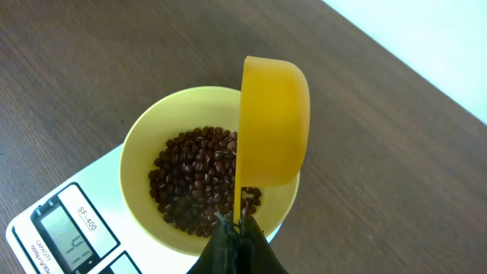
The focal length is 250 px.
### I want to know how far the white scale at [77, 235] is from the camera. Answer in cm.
19.2 centimeters

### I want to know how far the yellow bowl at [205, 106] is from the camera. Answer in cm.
20.2 centimeters

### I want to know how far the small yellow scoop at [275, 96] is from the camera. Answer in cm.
9.9 centimeters

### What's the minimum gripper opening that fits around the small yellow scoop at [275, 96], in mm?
28 millimeters

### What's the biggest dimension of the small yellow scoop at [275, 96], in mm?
56 millimeters

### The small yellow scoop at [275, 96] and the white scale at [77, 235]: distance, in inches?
7.6 inches

